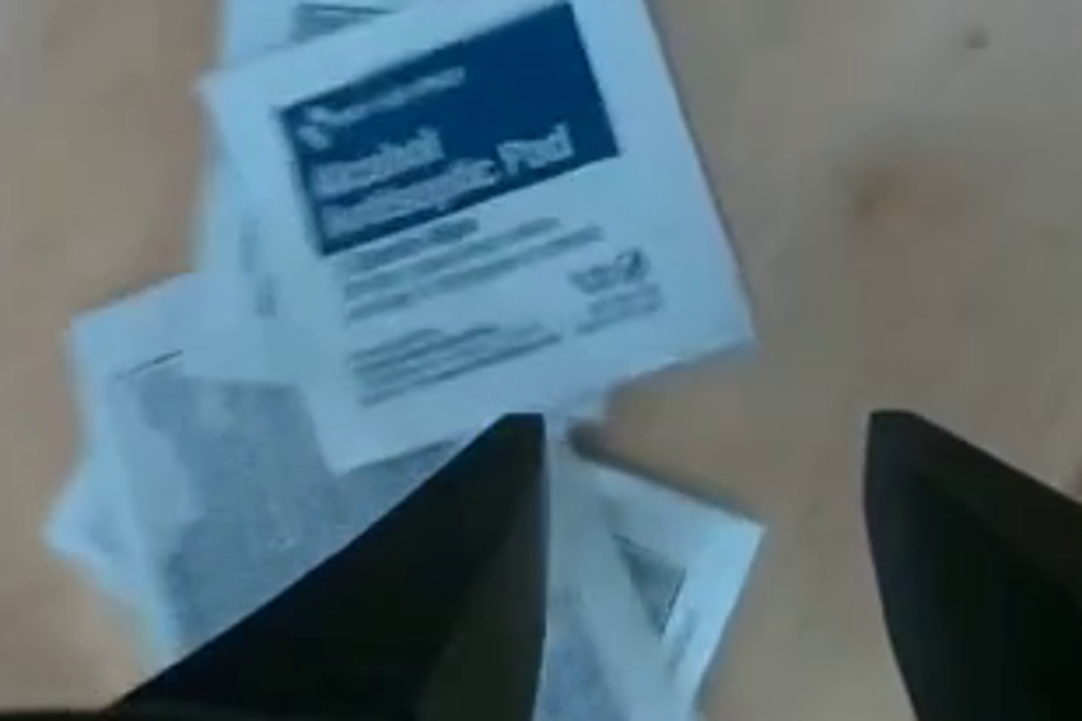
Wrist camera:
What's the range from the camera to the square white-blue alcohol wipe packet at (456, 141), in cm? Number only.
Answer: 13.1
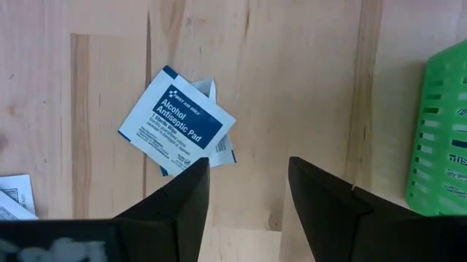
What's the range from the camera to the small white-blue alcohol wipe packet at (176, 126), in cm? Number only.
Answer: 13.6
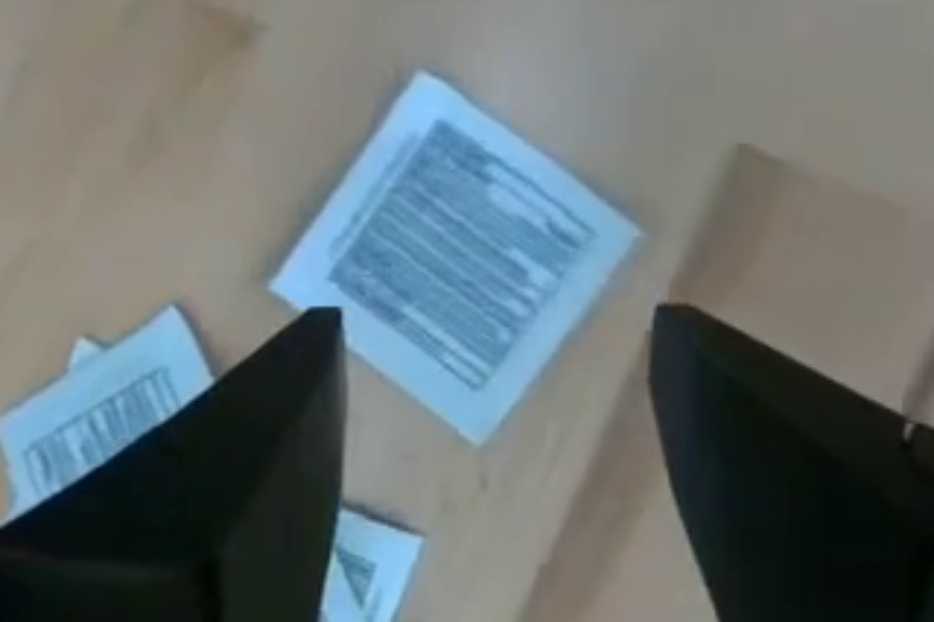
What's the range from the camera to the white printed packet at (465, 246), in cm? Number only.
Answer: 17.2
